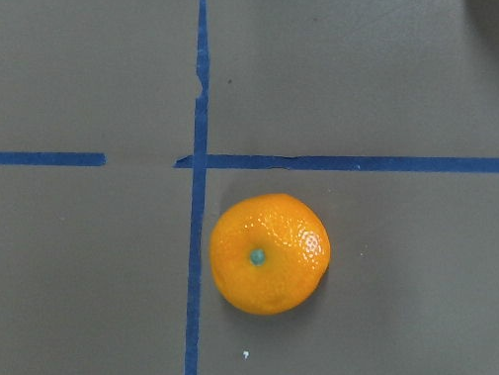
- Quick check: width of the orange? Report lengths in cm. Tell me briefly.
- I'd put it at 7.2 cm.
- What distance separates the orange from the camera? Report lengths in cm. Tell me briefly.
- Close to 26.5 cm.
